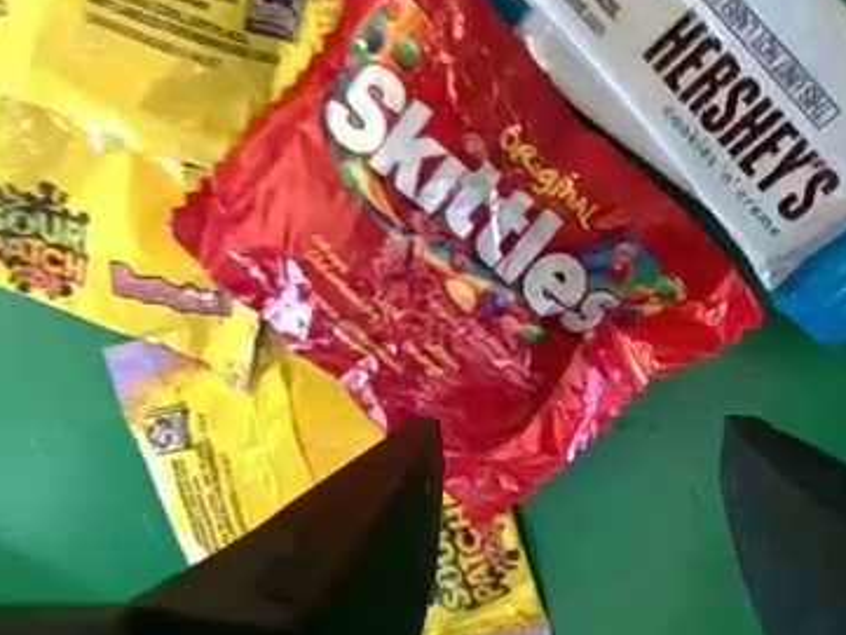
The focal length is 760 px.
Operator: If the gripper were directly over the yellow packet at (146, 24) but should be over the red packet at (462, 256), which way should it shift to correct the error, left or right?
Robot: Right
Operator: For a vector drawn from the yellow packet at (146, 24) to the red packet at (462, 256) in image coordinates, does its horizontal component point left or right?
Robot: Right
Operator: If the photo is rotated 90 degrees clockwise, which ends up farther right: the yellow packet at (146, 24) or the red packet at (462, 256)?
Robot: The yellow packet
